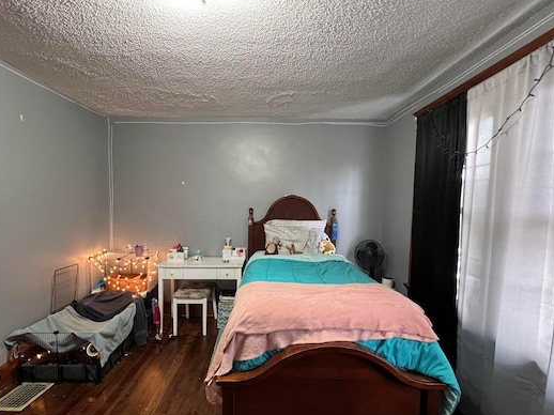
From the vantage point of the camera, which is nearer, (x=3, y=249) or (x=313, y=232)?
(x=3, y=249)

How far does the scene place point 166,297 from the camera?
134 inches

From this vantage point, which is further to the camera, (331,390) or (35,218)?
(35,218)

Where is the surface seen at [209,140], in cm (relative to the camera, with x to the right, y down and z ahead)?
(-83, -80, 346)

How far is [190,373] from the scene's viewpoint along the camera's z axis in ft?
7.28

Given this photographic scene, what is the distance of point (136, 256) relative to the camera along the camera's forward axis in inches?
129

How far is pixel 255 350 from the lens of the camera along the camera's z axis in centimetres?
136

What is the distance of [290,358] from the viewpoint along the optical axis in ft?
4.33

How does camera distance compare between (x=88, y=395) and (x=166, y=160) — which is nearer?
(x=88, y=395)

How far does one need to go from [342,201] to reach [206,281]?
6.35 ft

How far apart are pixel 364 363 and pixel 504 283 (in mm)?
914

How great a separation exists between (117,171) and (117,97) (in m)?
1.00

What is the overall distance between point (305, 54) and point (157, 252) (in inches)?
107

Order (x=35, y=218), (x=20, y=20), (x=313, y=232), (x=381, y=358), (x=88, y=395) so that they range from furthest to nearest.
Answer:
(x=313, y=232) > (x=35, y=218) > (x=88, y=395) > (x=20, y=20) > (x=381, y=358)

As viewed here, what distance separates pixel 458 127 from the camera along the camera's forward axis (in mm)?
2094

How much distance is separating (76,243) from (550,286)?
363cm

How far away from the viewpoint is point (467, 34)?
1814 millimetres

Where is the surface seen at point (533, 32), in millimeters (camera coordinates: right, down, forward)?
(1371, -933, 1641)

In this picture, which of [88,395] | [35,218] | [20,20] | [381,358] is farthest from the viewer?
[35,218]

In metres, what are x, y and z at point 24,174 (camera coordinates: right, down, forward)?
(-2.03, -0.26, 2.21)

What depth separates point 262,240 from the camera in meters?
3.45

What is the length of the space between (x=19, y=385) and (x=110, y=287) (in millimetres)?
1145

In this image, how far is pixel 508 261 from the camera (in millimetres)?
1580
